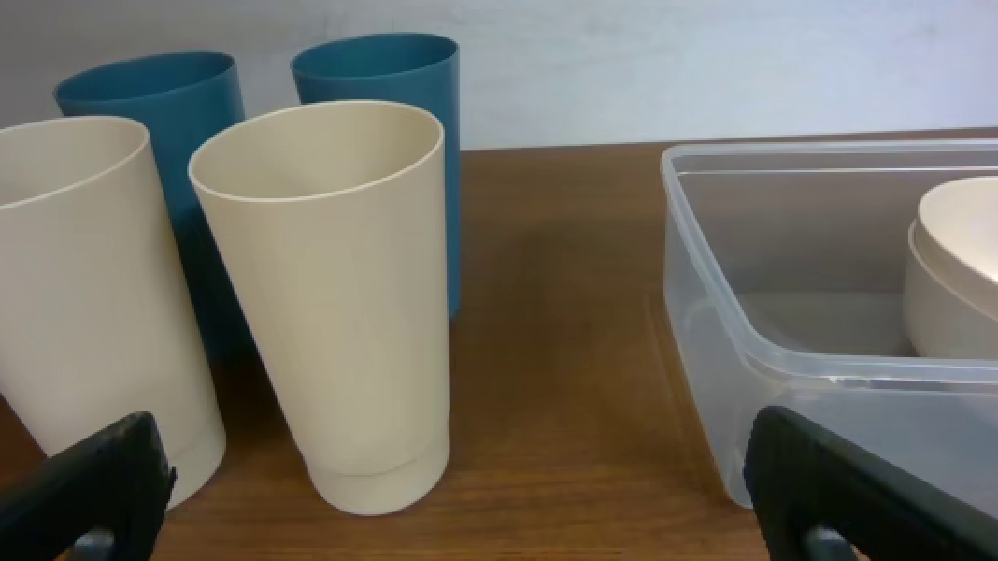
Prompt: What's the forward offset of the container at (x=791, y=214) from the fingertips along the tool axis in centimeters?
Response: It's 26.0 centimeters.

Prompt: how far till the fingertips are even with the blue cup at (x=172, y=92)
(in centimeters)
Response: About 21.0 centimeters along the axis.

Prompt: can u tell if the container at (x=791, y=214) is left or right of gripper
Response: Right, judging by the image.

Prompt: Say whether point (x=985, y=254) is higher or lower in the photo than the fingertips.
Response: In the photo, point (x=985, y=254) appears higher than the fingertips.

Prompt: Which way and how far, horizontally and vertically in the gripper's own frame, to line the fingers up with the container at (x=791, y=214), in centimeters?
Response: Shift 19.7 centimeters right and 8.0 centimeters down.

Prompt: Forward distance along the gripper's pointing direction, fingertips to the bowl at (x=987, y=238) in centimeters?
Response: The bowl at (x=987, y=238): 23.2 centimeters.

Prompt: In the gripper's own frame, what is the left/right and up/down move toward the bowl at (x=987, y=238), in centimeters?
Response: Move the gripper 29.7 centimeters right and 8.2 centimeters down.

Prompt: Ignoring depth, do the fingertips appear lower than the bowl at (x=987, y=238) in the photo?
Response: Yes.

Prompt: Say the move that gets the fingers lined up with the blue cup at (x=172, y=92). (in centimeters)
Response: Translate 13.6 centimeters left and 0.5 centimeters up.

